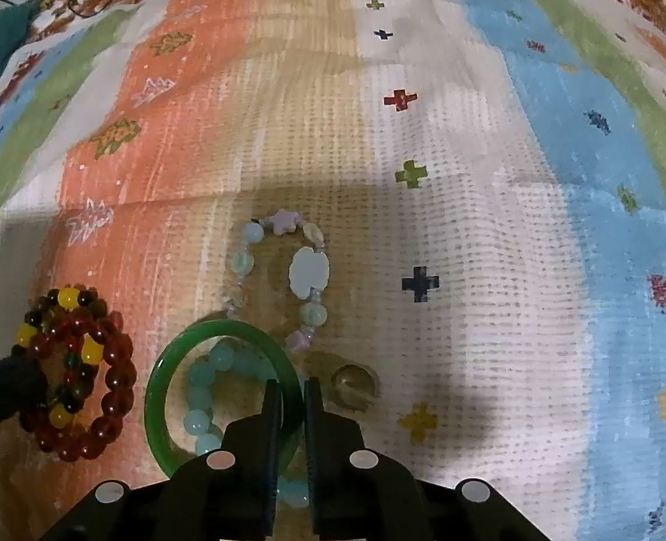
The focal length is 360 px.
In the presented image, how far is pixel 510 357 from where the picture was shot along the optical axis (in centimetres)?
13.2

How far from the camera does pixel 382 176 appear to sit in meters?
0.176

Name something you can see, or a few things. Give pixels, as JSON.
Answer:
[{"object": "red bead bracelet", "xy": [119, 386]}]

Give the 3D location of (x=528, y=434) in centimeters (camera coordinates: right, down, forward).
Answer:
(8.1, 6.3, 11.8)

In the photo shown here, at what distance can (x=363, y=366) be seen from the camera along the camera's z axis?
139 mm

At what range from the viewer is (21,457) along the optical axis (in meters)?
0.121

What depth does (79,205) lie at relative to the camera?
19.3 centimetres

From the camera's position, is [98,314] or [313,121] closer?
[98,314]

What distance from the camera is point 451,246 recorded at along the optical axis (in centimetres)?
15.5

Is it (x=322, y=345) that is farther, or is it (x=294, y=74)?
(x=294, y=74)

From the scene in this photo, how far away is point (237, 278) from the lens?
0.159m

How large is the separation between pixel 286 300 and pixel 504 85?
197 mm

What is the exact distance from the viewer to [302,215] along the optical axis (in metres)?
0.170

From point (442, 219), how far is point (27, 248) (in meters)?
0.264

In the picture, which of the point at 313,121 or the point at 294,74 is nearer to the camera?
the point at 313,121

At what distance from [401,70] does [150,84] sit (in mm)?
201

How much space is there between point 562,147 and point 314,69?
0.168 metres

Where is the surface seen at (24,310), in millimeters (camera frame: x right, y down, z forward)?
(-195, 20, 164)
